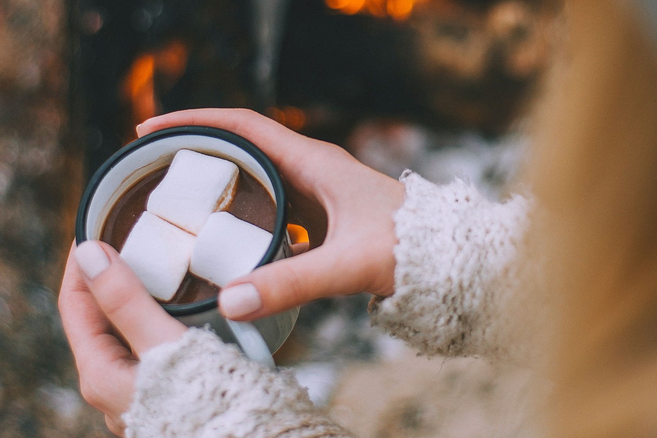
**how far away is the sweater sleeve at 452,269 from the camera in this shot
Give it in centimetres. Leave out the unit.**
37.8

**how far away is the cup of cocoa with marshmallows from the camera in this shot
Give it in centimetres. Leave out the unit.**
35.4

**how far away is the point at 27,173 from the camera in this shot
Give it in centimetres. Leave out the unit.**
63.2

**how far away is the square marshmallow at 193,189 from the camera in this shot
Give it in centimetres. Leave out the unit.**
35.7

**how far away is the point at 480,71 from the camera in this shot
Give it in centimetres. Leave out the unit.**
67.4

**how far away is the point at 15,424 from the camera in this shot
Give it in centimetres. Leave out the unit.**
57.6

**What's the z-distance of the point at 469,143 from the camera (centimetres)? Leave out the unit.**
70.1

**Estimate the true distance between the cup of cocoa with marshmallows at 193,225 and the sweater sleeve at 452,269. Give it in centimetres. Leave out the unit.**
12.0

